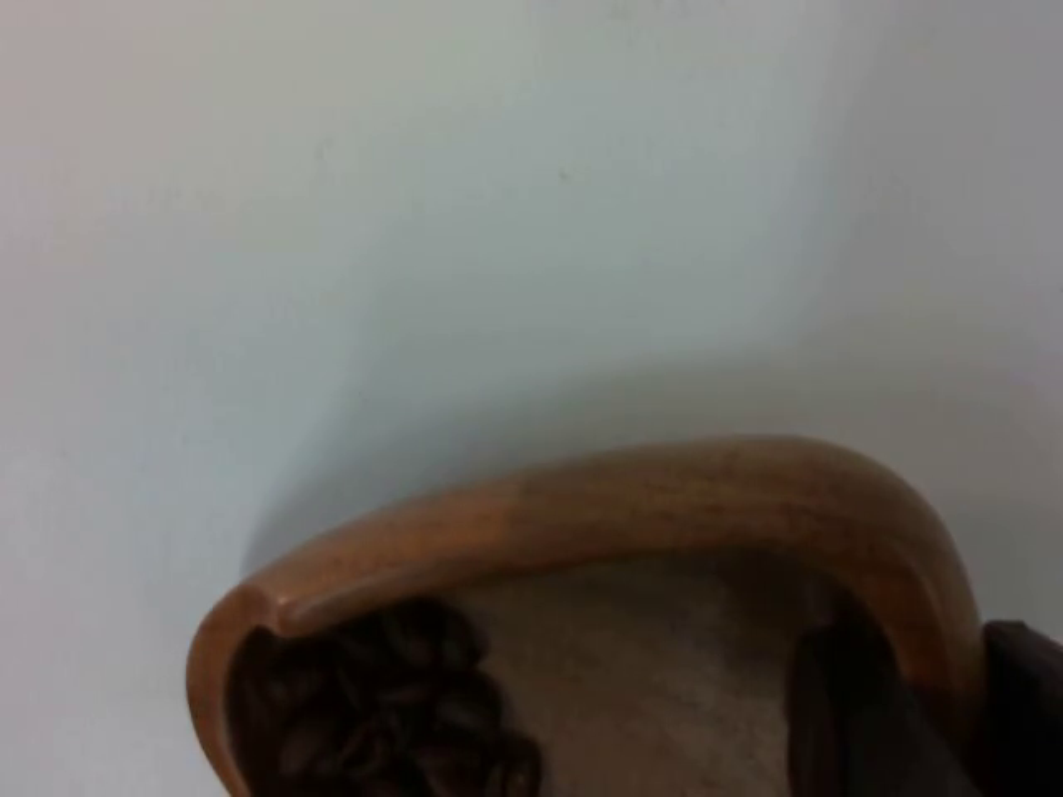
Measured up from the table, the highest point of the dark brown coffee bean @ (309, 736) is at 2.0cm.
